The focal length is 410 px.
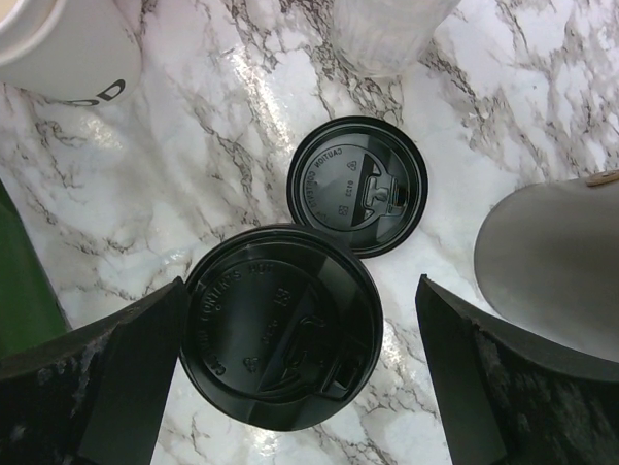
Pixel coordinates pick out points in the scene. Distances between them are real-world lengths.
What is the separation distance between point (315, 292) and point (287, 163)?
13.9 centimetres

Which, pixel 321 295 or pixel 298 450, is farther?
pixel 298 450

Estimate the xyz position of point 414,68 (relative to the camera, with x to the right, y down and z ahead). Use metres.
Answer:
(0.073, -0.113, 0.279)

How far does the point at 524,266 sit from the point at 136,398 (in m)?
0.205

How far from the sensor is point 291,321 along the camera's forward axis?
0.162 m

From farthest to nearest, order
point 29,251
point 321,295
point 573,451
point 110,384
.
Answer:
point 29,251 > point 321,295 > point 110,384 > point 573,451

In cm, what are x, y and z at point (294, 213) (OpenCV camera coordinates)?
(-1.0, -1.2, 27.2)

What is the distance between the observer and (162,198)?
0.280 meters

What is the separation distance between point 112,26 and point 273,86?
10.2 cm

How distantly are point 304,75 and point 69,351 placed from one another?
9.38 inches

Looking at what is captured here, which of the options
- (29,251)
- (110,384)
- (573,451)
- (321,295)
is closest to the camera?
(573,451)

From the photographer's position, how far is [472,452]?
0.097m

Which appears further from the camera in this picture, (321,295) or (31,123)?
(31,123)

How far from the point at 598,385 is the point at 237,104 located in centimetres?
26.5

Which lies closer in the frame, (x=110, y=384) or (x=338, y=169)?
(x=110, y=384)

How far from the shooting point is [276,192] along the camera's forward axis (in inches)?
11.07

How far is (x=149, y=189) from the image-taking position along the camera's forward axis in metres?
0.280

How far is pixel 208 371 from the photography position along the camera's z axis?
16.5cm

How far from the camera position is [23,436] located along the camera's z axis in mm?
67

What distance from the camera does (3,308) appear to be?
0.236 metres

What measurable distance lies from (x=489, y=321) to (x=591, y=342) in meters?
0.121

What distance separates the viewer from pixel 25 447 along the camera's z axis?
0.222ft

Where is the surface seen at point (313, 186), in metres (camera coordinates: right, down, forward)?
(0.003, -0.031, 0.276)
